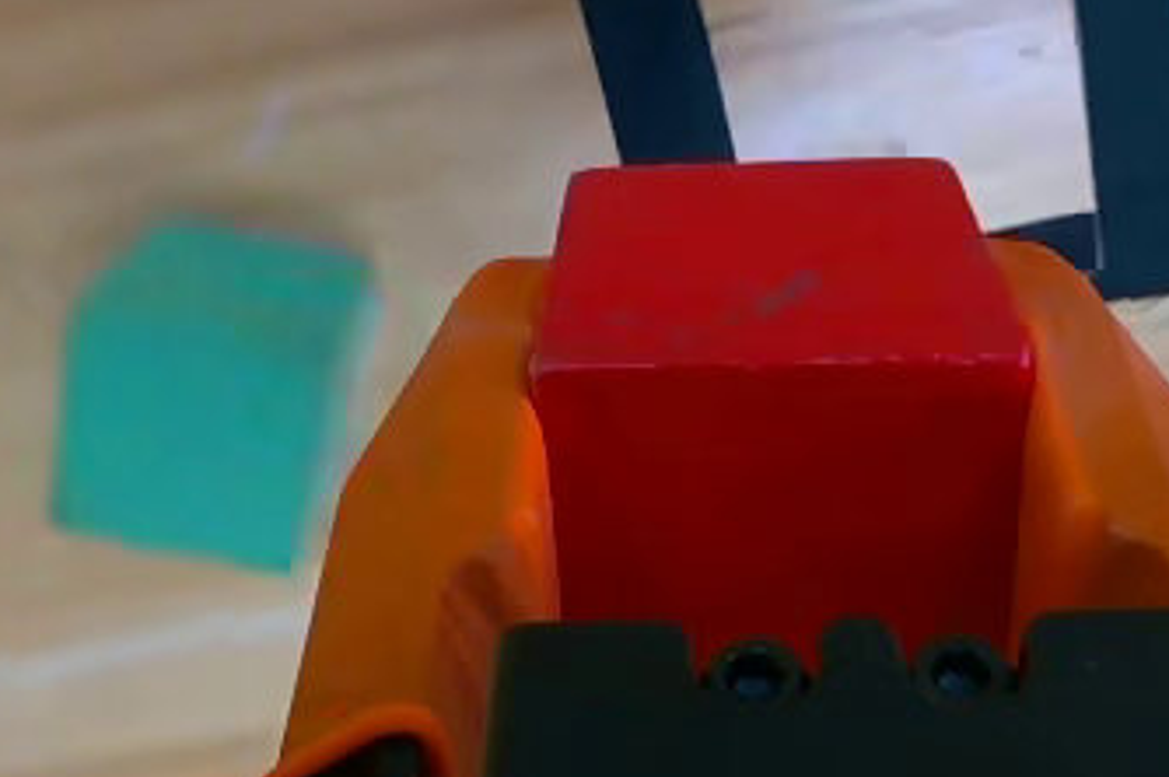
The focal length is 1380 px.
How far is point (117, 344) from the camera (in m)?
0.210
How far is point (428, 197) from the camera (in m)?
0.246
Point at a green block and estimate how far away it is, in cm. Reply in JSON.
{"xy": [211, 337], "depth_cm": 21.1}
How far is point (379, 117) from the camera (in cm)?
24.0
